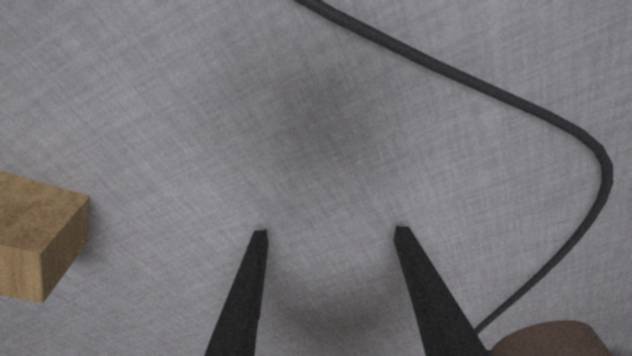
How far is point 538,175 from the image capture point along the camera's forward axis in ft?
0.490

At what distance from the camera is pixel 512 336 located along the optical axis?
0.237 m

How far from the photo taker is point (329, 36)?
110 millimetres

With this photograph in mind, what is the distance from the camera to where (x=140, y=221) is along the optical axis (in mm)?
158

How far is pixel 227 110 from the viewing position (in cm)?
12.4

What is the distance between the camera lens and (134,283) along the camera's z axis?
0.187m

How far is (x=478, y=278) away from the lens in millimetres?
196

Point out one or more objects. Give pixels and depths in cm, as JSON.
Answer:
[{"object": "block", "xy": [39, 235], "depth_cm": 12.4}]

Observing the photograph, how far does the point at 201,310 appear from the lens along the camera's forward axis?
0.677 feet
